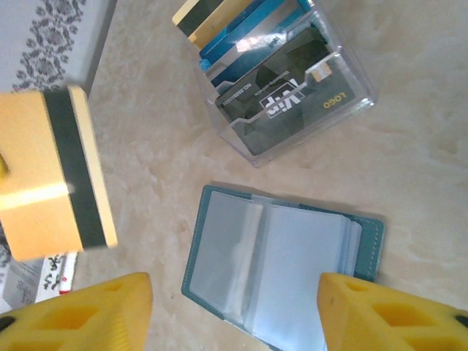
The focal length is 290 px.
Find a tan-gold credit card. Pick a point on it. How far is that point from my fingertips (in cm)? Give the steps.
Where the fingertips would meet: pixel (236, 287), depth ≈ 9.3 cm
Tan-gold credit card: pixel (54, 202), depth ≈ 14.7 cm
Ahead = object depth - fingertip depth = 14.7 - 9.3 = 5.4 cm
Right of the fingertips ≈ -9.3 cm
Down from the fingertips ≈ -2.3 cm
Total distance = √(ahead² + right² + down²) = √(5.4² + (-9.3)² + (-2.3)²) = 11.0 cm
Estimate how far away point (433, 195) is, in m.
0.159
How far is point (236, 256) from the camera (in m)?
0.231
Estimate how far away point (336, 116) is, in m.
0.205
